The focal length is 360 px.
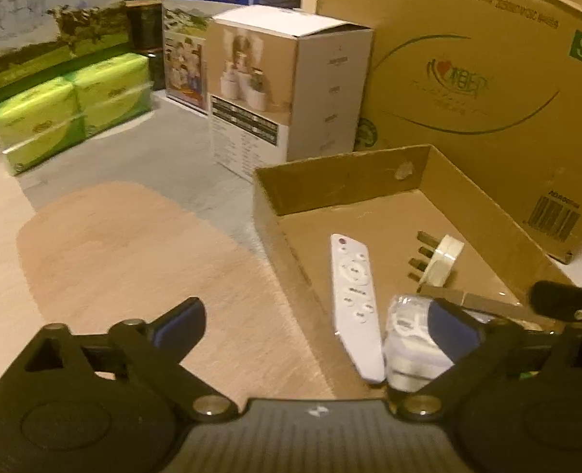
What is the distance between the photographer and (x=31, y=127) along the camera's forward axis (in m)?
0.38

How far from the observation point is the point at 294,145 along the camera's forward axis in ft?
1.16

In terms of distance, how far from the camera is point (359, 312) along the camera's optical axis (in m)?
0.27

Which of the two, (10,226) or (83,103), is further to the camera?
(83,103)

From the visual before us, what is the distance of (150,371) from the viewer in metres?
0.07

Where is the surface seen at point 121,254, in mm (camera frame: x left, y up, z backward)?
(165, -19, -323)

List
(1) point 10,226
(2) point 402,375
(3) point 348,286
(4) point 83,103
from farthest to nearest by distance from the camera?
1. (4) point 83,103
2. (1) point 10,226
3. (3) point 348,286
4. (2) point 402,375

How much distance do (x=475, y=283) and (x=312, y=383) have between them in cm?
19.0

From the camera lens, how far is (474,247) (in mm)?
352

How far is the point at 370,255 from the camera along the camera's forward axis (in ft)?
1.11

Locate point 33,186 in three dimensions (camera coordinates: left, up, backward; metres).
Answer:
(0.345, 0.059, -0.386)

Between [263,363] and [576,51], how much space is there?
0.39 metres

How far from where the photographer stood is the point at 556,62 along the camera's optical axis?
0.24m

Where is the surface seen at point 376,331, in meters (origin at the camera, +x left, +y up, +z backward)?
(-0.062, -0.071, -0.256)

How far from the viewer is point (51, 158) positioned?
43.4cm

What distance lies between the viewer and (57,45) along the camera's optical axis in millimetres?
397

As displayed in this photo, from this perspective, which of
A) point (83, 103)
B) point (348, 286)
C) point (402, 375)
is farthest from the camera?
point (83, 103)

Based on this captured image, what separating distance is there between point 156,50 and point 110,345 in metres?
0.61

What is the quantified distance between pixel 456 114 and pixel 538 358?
0.34m

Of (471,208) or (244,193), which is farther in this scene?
(244,193)

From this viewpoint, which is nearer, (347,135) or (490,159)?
(490,159)

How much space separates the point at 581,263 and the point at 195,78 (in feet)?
1.99

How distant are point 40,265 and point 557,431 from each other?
39.3 cm
